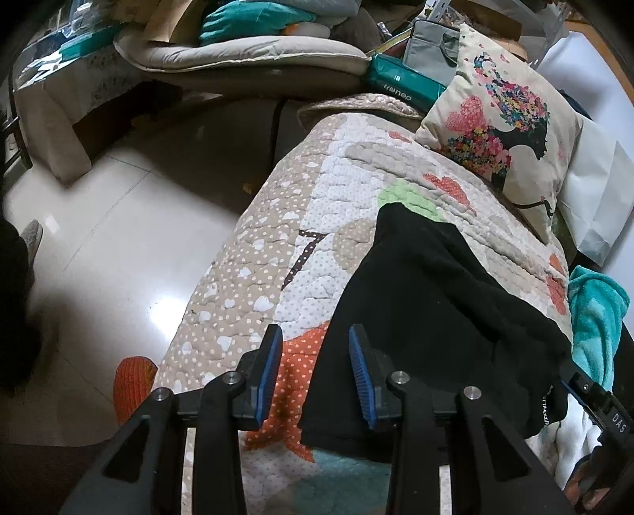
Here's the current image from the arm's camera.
Q: I'm checking: the point at (x=316, y=87) further than 74 centimetres from the camera? True or false?
A: false
Q: I'm checking: the point at (x=323, y=203) further than 33 centimetres from the camera? True or false?
A: false
Q: I'm checking: the point at (x=301, y=153) further than 20 centimetres from the camera? True or false?
A: true
